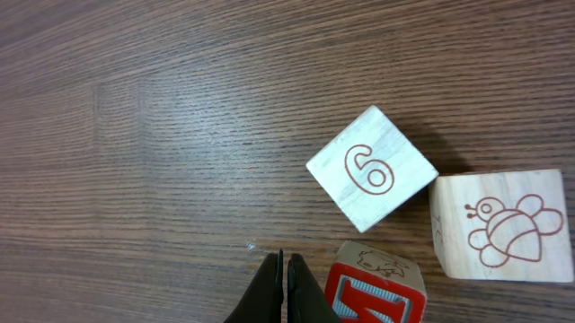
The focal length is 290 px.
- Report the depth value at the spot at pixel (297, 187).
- 13.2 cm.
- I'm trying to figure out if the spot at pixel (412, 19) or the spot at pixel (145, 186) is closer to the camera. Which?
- The spot at pixel (412, 19).
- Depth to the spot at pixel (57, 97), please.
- 18.9 cm.
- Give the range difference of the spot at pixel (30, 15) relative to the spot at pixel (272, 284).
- 12.9 cm.
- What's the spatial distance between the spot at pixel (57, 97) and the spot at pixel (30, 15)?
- 6.6 cm.
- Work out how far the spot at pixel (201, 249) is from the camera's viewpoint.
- 14.9 cm.
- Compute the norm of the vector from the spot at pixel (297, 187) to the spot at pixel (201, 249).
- 6.1 cm.
